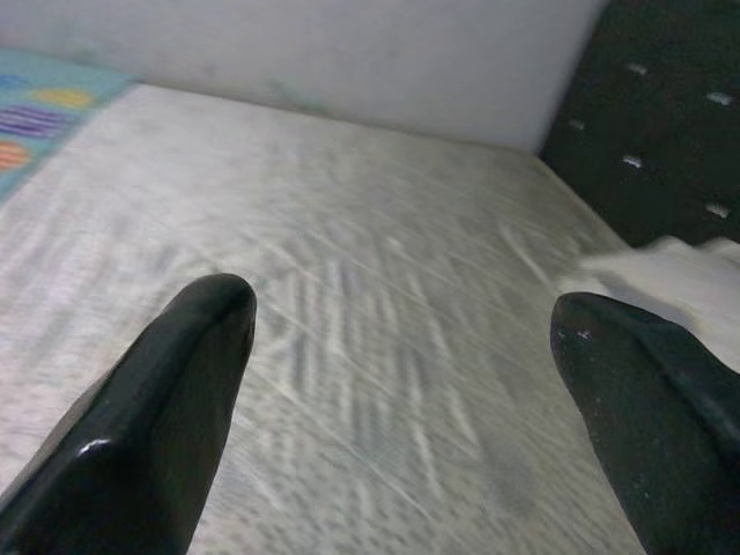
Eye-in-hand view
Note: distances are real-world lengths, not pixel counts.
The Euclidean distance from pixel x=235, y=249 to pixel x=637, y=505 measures 71.5 cm.
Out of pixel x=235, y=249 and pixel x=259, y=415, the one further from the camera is pixel x=235, y=249.
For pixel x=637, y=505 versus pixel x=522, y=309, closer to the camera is pixel x=637, y=505.
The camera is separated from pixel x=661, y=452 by 6.8 cm.
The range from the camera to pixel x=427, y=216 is 98.3 cm.
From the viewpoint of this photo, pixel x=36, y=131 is 89.0 cm away.
